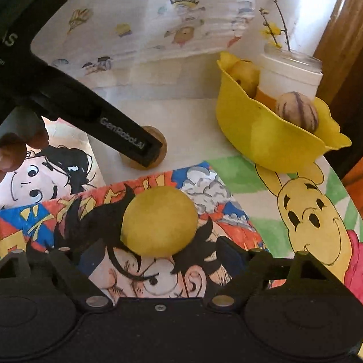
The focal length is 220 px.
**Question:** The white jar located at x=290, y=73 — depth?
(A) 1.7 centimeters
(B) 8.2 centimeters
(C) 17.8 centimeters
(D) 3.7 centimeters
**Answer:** C

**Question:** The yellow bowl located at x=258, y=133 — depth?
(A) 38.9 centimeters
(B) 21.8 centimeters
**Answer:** B

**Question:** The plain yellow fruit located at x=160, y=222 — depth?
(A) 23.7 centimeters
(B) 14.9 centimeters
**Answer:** B

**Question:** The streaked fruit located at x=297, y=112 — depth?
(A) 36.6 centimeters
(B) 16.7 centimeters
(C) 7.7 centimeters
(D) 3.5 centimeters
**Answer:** B

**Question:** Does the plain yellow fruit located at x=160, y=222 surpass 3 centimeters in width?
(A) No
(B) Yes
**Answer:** B

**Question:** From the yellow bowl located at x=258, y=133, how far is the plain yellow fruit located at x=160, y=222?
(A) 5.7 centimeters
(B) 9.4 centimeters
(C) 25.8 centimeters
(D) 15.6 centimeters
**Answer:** D

